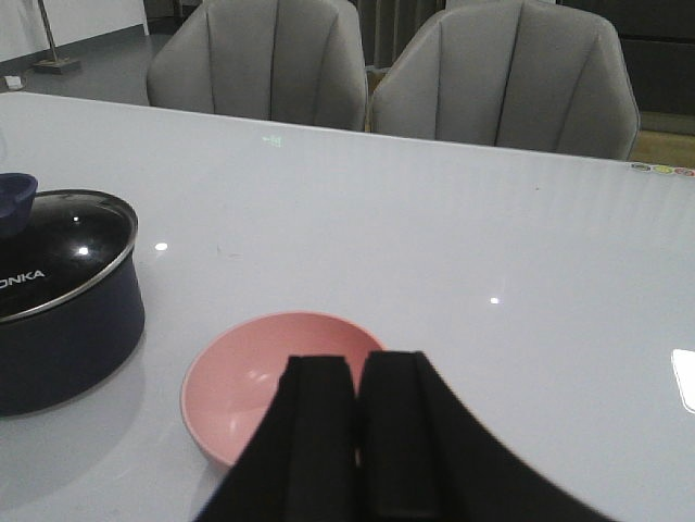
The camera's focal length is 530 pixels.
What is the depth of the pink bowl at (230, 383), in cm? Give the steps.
Physical size ≈ 13.0 cm
Edges: (186, 424), (350, 322)
Apparent size = √((350 - 186)² + (424 - 322)²) = 193 px
Distance from the camera = focal length · physical size / apparent size = 530 · 13.0 / 193 = 35.7 cm
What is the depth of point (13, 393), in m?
0.363
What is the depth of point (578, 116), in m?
0.935
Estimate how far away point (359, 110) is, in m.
1.003
